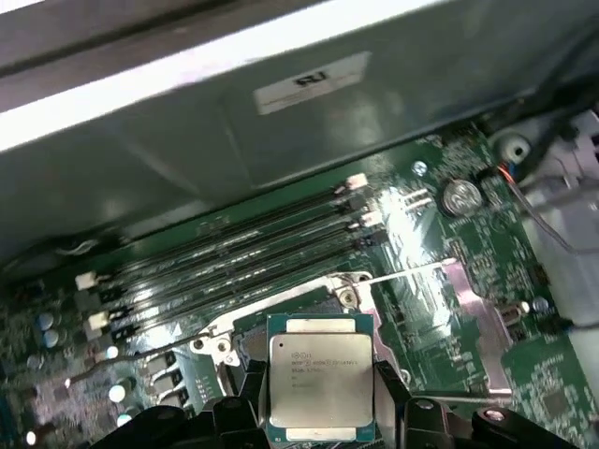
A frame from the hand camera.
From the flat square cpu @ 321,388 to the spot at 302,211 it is 91 millimetres.
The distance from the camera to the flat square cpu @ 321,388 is 145 millimetres.
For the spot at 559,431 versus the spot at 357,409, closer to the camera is the spot at 357,409.
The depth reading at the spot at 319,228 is 200 millimetres.
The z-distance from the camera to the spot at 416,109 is 161 millimetres.
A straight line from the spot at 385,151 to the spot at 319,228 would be 58 millimetres long.
